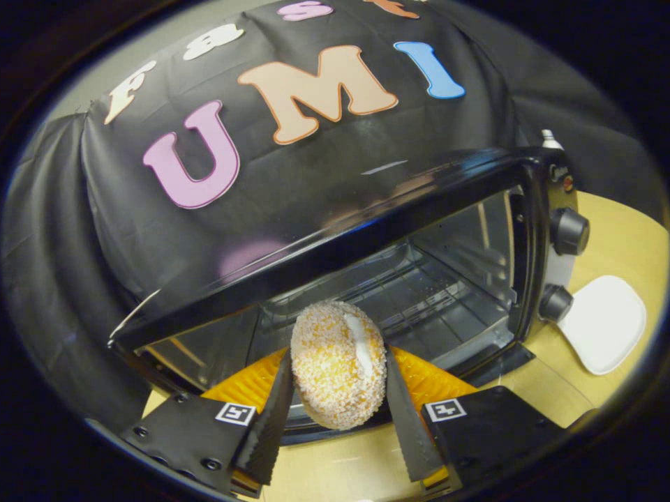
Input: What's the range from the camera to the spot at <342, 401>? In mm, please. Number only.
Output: 90
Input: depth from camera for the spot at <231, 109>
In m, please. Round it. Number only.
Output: 0.44
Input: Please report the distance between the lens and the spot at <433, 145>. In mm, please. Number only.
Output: 535
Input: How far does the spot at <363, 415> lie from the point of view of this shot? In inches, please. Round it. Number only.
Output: 4
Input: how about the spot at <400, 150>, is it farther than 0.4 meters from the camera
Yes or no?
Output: yes
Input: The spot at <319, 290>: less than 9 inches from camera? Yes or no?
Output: no
